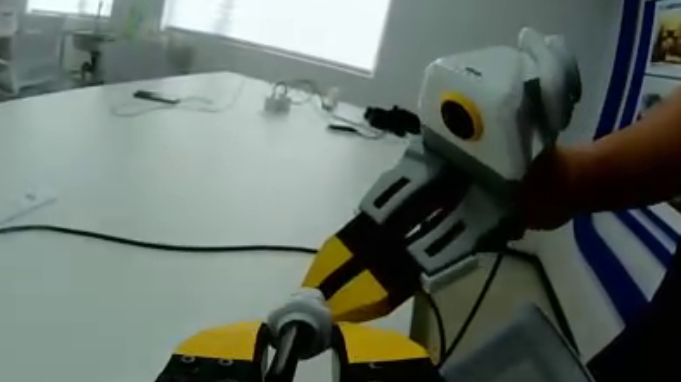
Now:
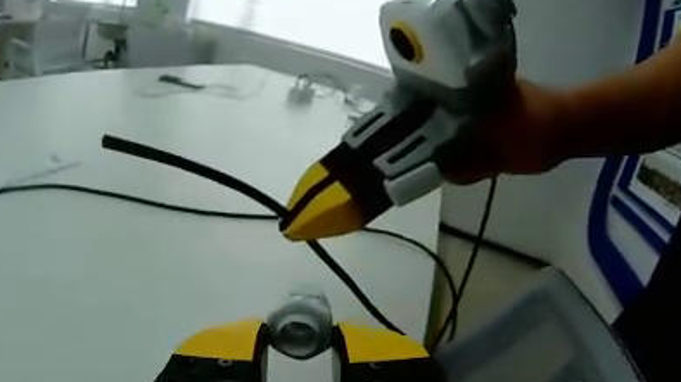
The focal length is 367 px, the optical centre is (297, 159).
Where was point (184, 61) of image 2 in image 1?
[160, 72]
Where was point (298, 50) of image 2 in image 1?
[274, 54]
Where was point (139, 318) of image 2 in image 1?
[125, 365]
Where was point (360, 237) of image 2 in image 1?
hidden
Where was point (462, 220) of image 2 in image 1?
hidden
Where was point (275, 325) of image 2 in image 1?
on the gripper
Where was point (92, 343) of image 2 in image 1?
out of view
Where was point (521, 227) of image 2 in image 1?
hidden
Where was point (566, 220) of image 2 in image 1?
hidden
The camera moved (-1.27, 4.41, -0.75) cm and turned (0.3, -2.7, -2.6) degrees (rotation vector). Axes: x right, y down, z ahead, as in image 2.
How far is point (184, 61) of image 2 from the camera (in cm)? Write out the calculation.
Same point in image 1: (160, 72)
Lens distortion: too large to triangulate
Depth: about 183.7 cm
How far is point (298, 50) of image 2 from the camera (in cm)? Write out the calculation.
Same point in image 1: (274, 54)
Lens distortion: small
Without the rotation = (274, 54) rotated by (-0.3, 2.7, 2.6) degrees = (296, 56)
Parallax in y = 56 - 50 = 6 px, too small to triangulate
Depth: about 259.6 cm
